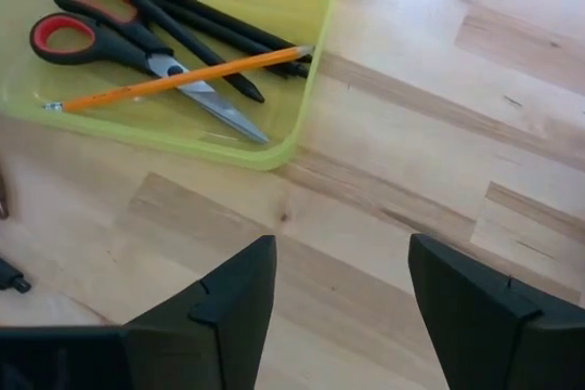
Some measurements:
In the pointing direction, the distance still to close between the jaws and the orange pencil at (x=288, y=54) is 15.4 centimetres.
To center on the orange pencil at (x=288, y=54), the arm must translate left.
